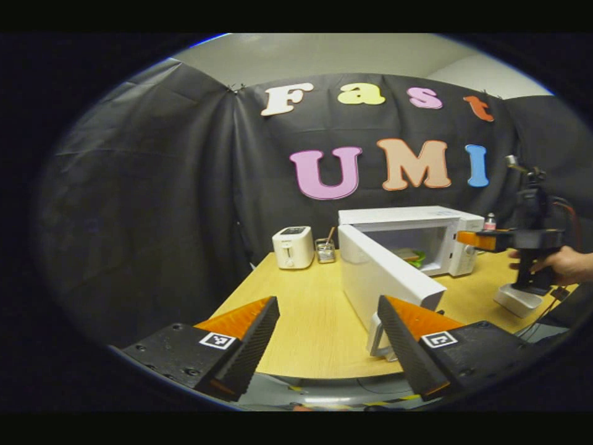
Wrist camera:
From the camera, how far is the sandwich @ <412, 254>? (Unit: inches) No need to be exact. 20 inches
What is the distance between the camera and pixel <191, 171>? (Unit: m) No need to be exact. 0.67 metres
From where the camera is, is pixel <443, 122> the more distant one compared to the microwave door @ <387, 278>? Yes
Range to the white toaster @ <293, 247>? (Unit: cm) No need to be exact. 69 centimetres
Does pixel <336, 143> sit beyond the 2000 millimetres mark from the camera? No
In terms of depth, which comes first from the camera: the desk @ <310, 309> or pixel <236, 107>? The desk @ <310, 309>
